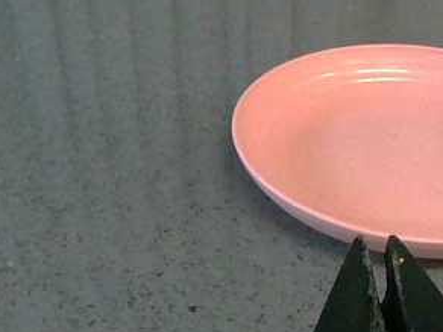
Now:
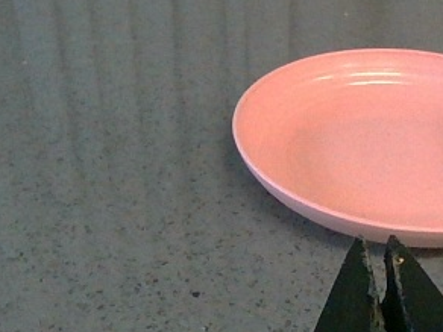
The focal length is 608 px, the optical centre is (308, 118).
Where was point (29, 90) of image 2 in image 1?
[22, 87]
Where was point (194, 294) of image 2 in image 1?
[191, 309]
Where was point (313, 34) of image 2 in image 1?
[316, 28]
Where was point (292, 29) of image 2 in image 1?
[294, 23]
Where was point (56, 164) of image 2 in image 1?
[48, 166]
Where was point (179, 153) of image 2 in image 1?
[176, 155]
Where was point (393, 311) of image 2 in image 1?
on the gripper
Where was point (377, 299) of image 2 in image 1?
on the gripper
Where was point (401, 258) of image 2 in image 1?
on the gripper
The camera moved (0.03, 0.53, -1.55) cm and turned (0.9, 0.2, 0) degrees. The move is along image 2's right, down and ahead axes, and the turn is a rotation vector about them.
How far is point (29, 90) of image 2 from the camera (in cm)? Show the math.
In image 1: (22, 87)
Lens distortion: small
Corrected for the turn = (22, 87) rotated by (-0.9, -0.2, 0) degrees = (20, 97)
Parallax in x = 20 − 29 = -9 px, too small to triangulate
Estimated depth ≈ 43.1 cm
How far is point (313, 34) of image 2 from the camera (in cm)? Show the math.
In image 1: (316, 28)
Lens distortion: small
Corrected for the turn = (316, 28) rotated by (-0.9, -0.2, 0) degrees = (314, 38)
Parallax in y = 38 − 34 = 4 px, too small to triangulate
Estimated depth ≈ 53.5 cm
